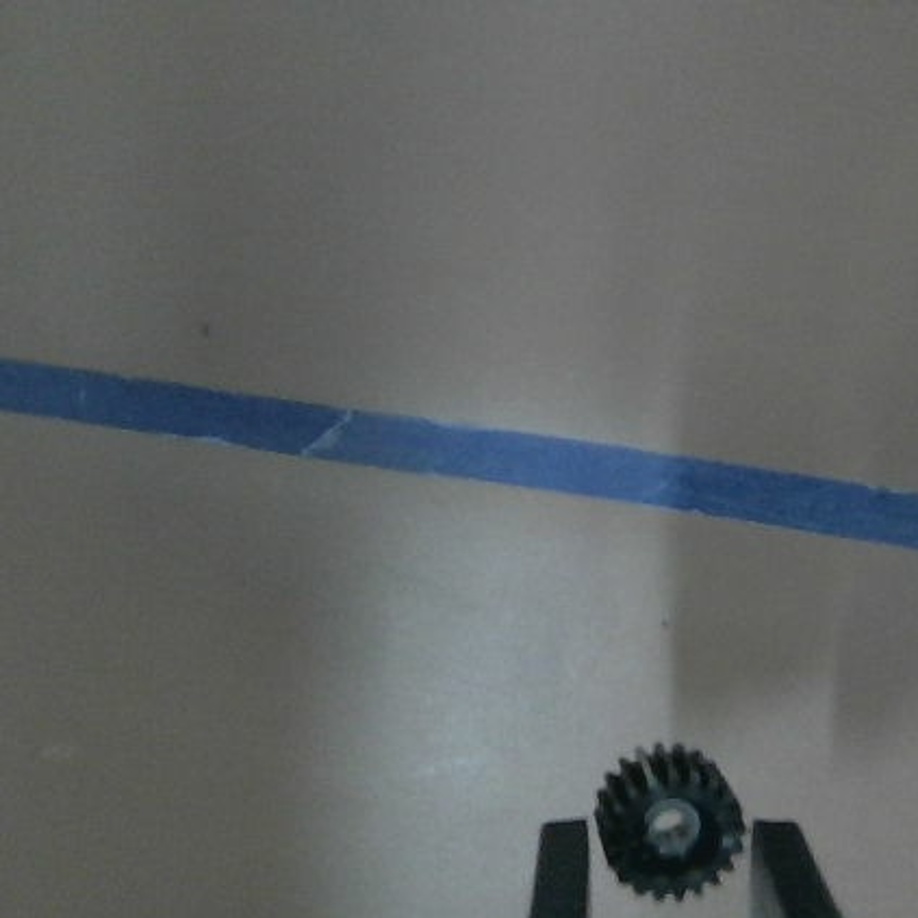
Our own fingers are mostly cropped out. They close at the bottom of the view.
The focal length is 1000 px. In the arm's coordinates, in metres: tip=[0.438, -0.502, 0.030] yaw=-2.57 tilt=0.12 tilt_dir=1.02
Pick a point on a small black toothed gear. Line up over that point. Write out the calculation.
Small black toothed gear: pixel (669, 819)
Spot straight below the gripper: (671, 891)
Gap right in the picture ~ 0.000 m
Gap up in the picture ~ 0.012 m
Picture right, in the arm's axes = (cos(yaw), sin(yaw)) = (cos(-2.57), sin(-2.57)) = (-0.841, -0.541)
Picture up, in the arm's axes = (-sin(yaw), cos(yaw)) = (0.541, -0.841)
Move = gap right * picture right + gap up * picture up = 0.000 * (-0.841, -0.541) + 0.012 * (0.541, -0.841) = (0.006, -0.010) m
New position = tip + move = (0.438, -0.502) + (0.006, -0.010) = (0.444, -0.512) m
Length of the move = sqrt(0.006**2 + (-0.010)**2) = 0.012 m
Lined up to begin with (within 0.02 m)? 0.012 < 0.02, so yes
